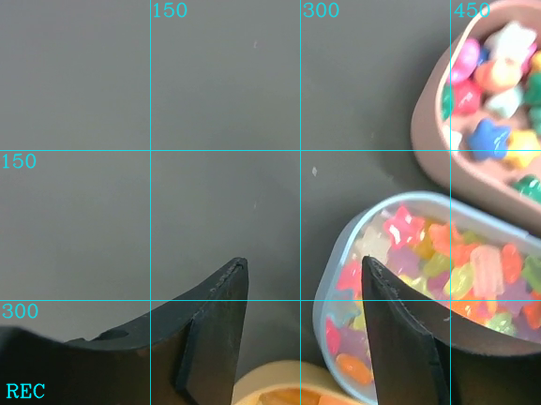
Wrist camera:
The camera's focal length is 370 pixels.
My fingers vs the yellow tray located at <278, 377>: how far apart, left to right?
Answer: Left 11 mm.
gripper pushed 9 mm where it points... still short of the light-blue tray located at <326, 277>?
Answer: Yes.
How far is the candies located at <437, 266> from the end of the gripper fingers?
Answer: 87 mm.
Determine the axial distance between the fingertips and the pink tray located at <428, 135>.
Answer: 75 mm.
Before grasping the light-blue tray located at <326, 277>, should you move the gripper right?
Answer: Yes.
